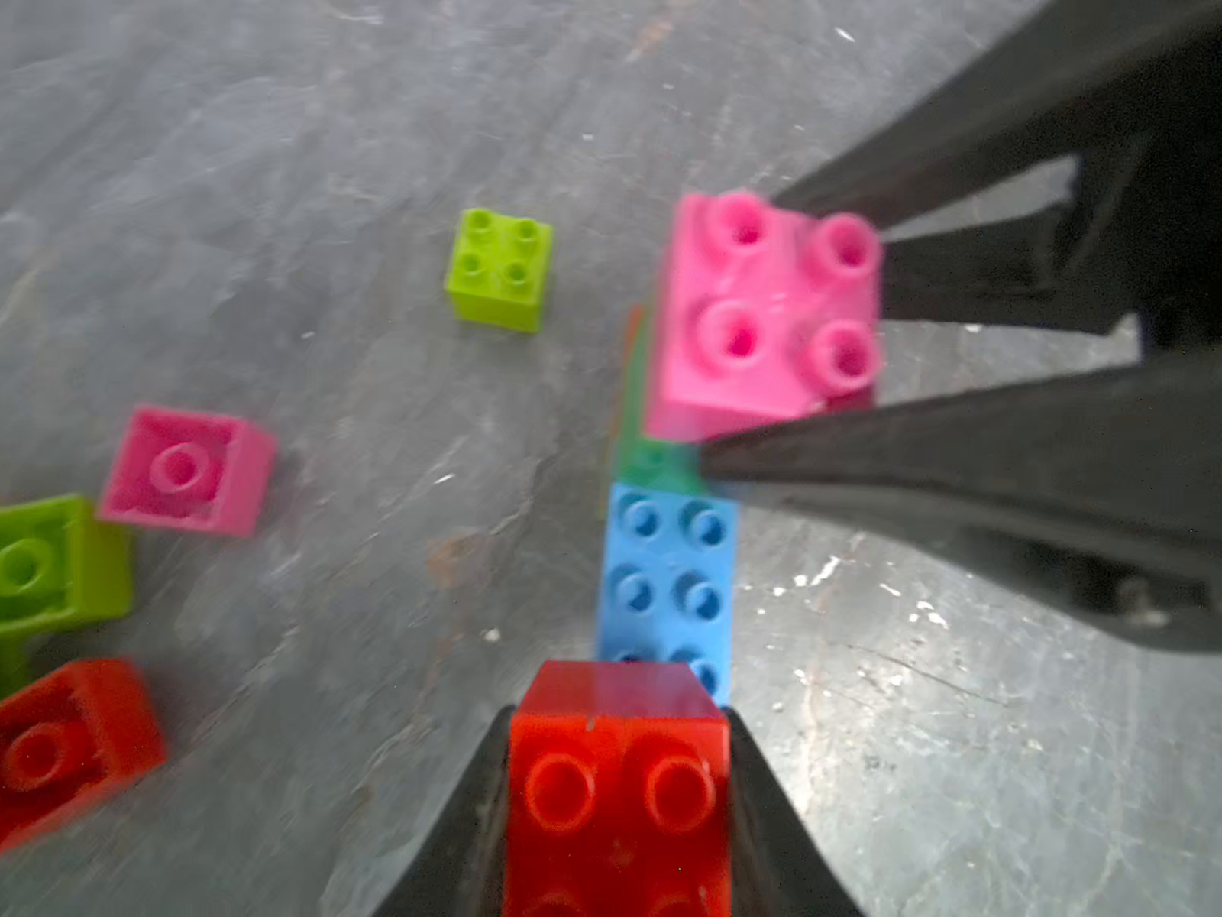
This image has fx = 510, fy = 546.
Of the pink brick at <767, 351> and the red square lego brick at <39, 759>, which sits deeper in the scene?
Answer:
red square lego brick
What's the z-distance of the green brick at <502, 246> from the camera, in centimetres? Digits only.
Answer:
18.3
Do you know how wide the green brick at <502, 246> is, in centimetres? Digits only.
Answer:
3.3
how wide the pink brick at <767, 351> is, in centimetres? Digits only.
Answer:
3.0
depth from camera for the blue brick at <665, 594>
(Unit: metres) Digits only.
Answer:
0.119
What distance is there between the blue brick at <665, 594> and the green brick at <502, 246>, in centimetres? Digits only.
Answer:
13.0
